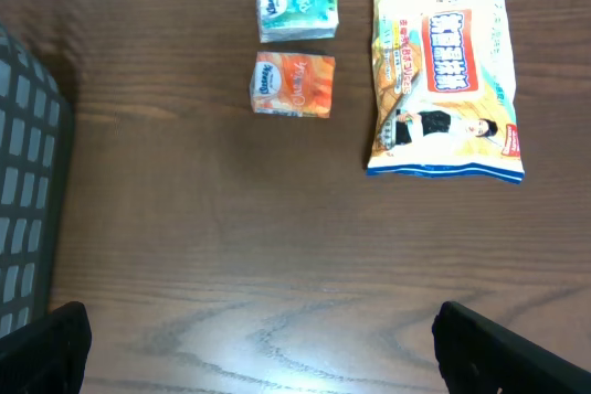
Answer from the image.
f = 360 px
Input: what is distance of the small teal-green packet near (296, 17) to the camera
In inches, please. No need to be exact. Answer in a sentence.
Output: The small teal-green packet near (296, 17) is at a depth of 13 inches.
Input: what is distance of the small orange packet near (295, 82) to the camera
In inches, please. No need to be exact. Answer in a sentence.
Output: The small orange packet near (295, 82) is at a depth of 13 inches.
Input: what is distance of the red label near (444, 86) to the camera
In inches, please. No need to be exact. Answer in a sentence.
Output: The red label near (444, 86) is at a depth of 12 inches.
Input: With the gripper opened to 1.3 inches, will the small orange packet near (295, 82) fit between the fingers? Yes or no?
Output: No.
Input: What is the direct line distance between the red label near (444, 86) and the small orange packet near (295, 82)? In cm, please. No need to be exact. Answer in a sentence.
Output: The distance separating the red label near (444, 86) and the small orange packet near (295, 82) is roughly 13 centimeters.
